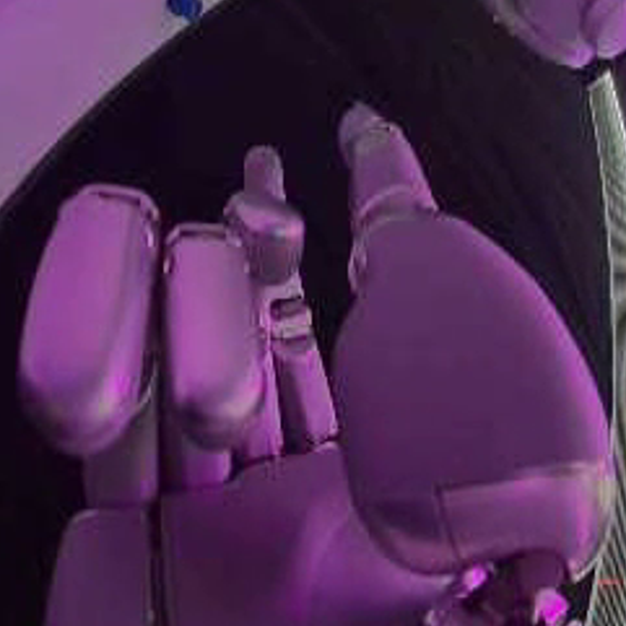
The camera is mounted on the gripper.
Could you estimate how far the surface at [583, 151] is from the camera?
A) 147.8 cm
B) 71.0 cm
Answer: A
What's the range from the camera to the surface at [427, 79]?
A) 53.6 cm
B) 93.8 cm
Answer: B
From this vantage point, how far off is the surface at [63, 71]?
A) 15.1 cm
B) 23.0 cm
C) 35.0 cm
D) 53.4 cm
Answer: A
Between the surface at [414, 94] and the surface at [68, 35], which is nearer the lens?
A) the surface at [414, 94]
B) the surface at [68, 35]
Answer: B
